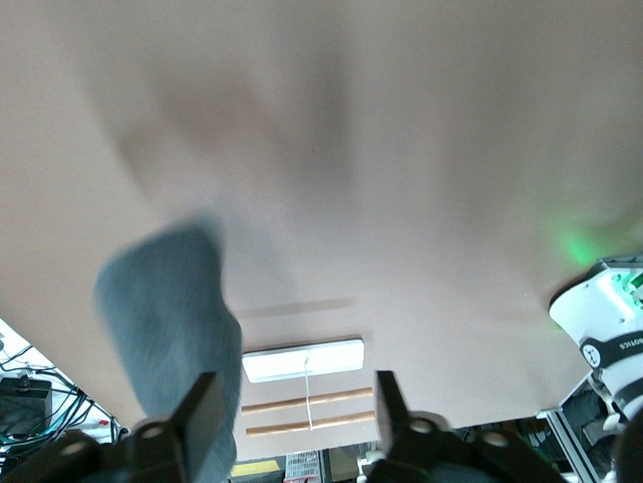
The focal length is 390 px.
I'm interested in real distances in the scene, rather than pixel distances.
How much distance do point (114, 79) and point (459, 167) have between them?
0.400 metres

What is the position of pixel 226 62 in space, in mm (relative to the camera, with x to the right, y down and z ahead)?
(-94, -173, 372)

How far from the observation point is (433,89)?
0.417 meters

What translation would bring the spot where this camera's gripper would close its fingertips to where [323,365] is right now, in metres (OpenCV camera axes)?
(0.009, 0.189, 0.626)

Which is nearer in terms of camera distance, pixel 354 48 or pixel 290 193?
pixel 354 48

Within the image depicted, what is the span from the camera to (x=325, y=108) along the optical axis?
16.42 inches

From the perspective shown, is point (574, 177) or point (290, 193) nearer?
point (290, 193)

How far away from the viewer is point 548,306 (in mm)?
758

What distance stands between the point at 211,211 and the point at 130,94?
164 mm

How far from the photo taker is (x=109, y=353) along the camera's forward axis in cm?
69.0

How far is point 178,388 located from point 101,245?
0.286 meters

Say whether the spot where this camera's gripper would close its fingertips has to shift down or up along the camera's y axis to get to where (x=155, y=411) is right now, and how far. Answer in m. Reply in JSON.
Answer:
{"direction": "down", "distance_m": 0.080}

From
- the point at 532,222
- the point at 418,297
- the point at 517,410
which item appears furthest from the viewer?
the point at 517,410

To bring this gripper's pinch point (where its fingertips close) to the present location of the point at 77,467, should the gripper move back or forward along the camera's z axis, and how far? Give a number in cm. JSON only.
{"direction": "back", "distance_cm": 6.6}

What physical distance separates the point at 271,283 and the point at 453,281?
1.007 feet

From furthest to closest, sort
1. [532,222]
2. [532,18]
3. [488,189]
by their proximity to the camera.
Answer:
1. [532,222]
2. [488,189]
3. [532,18]

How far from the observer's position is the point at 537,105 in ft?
1.460

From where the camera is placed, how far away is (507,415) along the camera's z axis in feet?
3.836

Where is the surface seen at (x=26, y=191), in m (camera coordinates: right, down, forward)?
(-0.341, -0.059, 0.442)

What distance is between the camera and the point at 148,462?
0.312ft

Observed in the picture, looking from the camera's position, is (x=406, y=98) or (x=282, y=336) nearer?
(x=406, y=98)

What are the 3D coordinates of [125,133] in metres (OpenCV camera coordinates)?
(-0.210, -0.116, 0.409)

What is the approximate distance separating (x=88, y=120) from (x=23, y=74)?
61 mm

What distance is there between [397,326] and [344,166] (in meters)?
0.385

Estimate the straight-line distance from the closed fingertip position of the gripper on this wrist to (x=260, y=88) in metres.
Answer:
0.320

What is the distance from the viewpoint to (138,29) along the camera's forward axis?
34.4 centimetres

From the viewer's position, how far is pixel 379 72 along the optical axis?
1.307 feet
